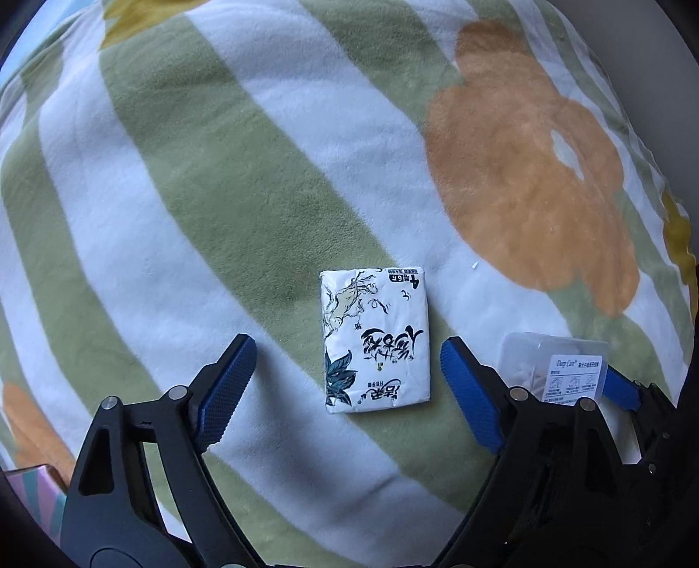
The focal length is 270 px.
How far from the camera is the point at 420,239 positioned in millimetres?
134

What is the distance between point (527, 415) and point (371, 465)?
0.09 meters

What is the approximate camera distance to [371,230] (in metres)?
0.13

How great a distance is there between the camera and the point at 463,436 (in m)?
0.12

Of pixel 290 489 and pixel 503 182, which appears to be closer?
pixel 290 489

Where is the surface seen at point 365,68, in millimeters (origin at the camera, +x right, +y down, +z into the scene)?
(10, -121, 130)

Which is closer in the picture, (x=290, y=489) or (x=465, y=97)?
(x=290, y=489)

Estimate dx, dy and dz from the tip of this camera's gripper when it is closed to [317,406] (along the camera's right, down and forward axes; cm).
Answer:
(-1.5, 3.0, -1.6)

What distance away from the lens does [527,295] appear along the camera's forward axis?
138mm

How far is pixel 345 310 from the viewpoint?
0.345 ft

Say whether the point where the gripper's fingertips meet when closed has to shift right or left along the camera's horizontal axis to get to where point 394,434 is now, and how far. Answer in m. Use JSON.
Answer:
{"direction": "right", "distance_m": 0.023}

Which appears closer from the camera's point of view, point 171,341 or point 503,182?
point 171,341

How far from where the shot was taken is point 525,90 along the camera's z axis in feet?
0.51

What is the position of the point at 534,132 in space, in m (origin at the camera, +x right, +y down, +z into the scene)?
(0.144, -0.106, 0.153)

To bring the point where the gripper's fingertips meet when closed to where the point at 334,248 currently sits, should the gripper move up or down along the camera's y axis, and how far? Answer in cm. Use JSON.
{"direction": "up", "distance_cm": 4.4}

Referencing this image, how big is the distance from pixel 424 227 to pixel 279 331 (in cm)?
8.8

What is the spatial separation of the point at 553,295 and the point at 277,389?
0.17 m

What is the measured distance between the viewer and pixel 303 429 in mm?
111

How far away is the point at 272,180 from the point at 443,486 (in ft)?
0.63

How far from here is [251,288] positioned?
11.6 cm

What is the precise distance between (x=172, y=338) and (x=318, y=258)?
0.272 feet

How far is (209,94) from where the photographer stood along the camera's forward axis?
110 mm

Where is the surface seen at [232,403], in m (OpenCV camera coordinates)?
(-0.042, 0.048, 0.080)

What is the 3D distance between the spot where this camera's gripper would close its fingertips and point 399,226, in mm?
61
